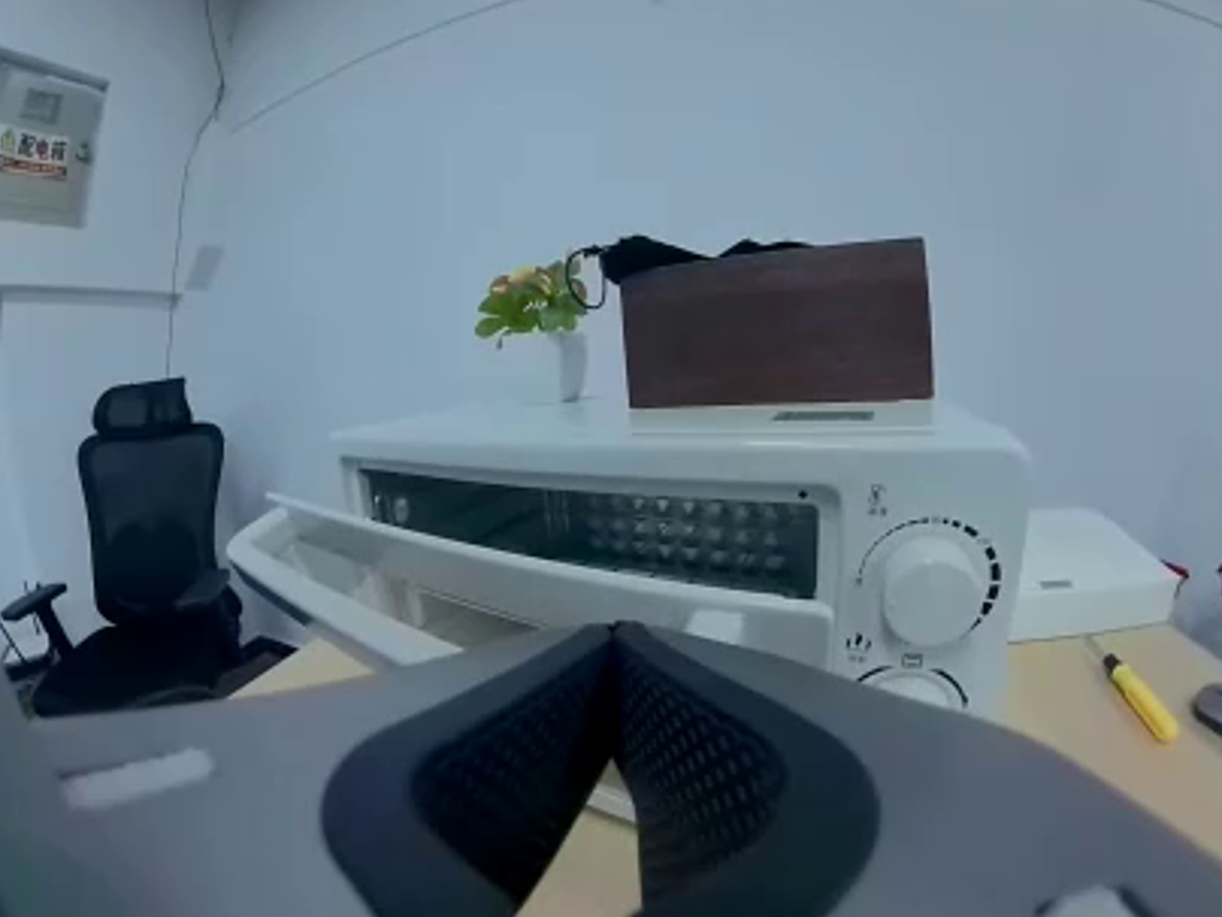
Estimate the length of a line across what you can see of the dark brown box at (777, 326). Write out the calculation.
Actual span: about 19.5 cm
Opposite edges: (623, 335), (928, 319)
Apparent span = sqrt((928 - 623)^2 + (335 - 319)^2) = 305 px
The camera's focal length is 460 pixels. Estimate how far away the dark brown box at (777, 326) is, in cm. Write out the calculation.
Depth = focal length * actual span / apparent span = 460 * 19.5 / 305 = 29.4 cm
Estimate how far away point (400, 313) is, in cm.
120.3
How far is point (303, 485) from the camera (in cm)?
137.0
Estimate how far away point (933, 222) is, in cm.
86.9
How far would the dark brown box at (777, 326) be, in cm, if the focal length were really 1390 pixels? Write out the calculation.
Depth = focal length * actual span / apparent span = 1390 * 19.5 / 305 = 88.9 cm
